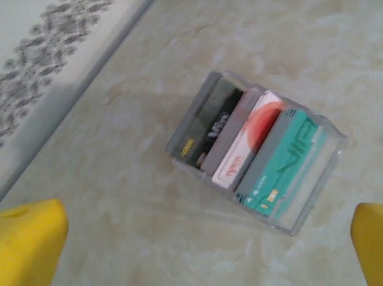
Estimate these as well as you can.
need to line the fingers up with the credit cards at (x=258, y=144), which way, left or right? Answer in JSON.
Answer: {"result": "right"}
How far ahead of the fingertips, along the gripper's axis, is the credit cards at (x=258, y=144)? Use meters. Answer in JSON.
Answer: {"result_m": 0.148}
